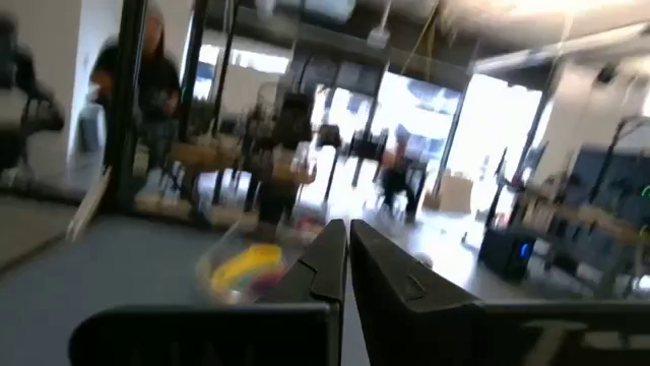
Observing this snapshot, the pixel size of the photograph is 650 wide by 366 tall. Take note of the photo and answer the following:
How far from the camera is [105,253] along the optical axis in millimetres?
603

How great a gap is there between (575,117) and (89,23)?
5007 mm

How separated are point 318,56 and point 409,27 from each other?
46.50 inches

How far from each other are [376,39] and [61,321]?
399.0 cm

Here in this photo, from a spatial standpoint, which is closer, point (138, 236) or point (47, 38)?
point (138, 236)

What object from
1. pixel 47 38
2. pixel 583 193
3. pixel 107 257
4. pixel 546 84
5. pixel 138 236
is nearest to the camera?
pixel 107 257

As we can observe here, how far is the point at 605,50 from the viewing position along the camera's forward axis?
3517 mm

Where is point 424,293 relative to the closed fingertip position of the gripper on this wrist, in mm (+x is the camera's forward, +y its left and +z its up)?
(-48, -8, -2)

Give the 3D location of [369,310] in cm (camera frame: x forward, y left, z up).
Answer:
(8.0, -1.1, -3.0)

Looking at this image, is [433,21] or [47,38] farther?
[433,21]

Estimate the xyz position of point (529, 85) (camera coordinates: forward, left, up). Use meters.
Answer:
(3.927, -2.489, 1.183)

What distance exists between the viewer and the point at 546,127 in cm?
377.8

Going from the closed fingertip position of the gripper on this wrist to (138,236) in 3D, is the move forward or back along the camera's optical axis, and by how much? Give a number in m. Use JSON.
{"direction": "forward", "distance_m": 0.590}

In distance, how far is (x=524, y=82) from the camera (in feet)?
12.96

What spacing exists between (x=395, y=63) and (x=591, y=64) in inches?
85.25

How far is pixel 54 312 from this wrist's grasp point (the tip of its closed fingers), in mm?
514

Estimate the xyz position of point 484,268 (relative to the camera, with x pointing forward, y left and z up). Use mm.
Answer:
(3090, -1531, -796)

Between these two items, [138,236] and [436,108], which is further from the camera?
[436,108]

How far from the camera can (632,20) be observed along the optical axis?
327.8 centimetres

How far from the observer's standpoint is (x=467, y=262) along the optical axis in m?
3.13

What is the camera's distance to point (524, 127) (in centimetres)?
391.7

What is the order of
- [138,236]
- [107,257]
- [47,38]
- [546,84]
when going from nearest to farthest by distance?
[107,257]
[138,236]
[47,38]
[546,84]

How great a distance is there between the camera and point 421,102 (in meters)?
4.02

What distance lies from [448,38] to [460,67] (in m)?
0.39

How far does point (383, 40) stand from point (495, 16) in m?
1.29

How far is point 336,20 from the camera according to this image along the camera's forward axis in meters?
3.69

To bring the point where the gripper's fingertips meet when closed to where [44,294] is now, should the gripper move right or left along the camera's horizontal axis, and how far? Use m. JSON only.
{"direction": "left", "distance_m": 0.407}
